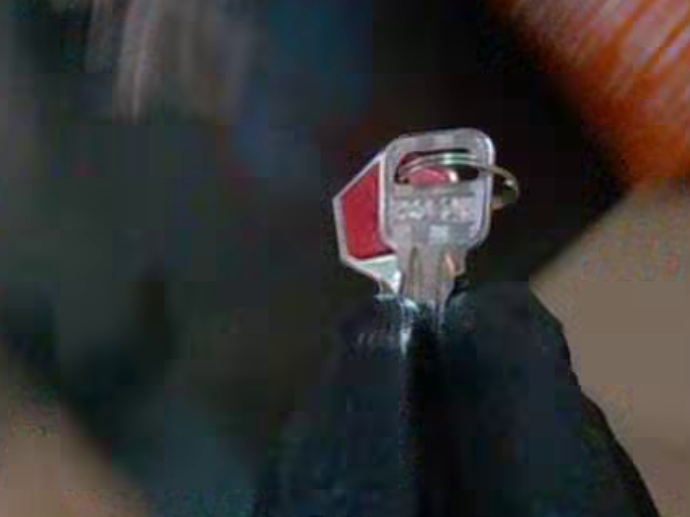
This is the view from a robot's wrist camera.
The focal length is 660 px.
Q: How far from the camera would you say the spot at pixel (x=542, y=358) is? No need to be exact. Answer in a sentence.
A: I'd say 7 cm.
Q: Which is the closer of the two, the spot at pixel (x=682, y=112) or the spot at pixel (x=393, y=286)? Answer in a sentence.
A: The closer one is the spot at pixel (x=393, y=286).
Q: Estimate depth: the spot at pixel (x=663, y=62). No need to be exact. Answer in a sentence.
A: I'd estimate 23 cm.
Q: The spot at pixel (x=393, y=286) from the spot at pixel (x=656, y=56), distance? No need to be exact. Tell me briefly.
A: Estimated: 18 cm.
Q: The spot at pixel (x=476, y=314) and the spot at pixel (x=663, y=62): distance? No need to be exact. Answer in a sentence.
A: It's about 19 cm.
Q: Using depth, how far is the spot at pixel (x=682, y=112) from the spot at pixel (x=454, y=319)? No need to be exact. Tell me briefly.
A: Straight line: 20 cm.
Q: Is the spot at pixel (x=454, y=319) more distant from the camera than 4 cm? True or false?
A: true
Q: I'd like the distance from the camera to the spot at pixel (x=656, y=56). No need to be exact. Tell me briefly.
A: 23 cm.
